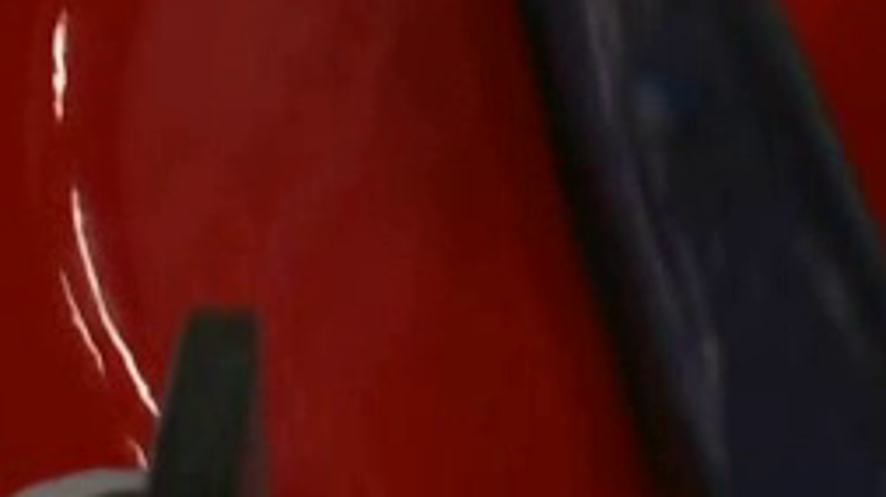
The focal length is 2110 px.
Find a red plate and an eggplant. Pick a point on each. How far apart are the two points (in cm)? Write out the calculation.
Red plate: pixel (180, 50), depth ~ 33.7 cm
Eggplant: pixel (733, 250), depth ~ 28.7 cm
Difference in the image plane ~ 8.3 cm
Depth difference = 33.7 - 28.7 = 5.0 cm
Straight-line distance = sqrt(difference in the image plane**2 + depth difference**2) = sqrt(8.3**2 + 5.0**2) = 9.7 cm
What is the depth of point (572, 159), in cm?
30.4
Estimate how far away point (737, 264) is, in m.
0.286
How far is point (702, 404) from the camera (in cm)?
28.0
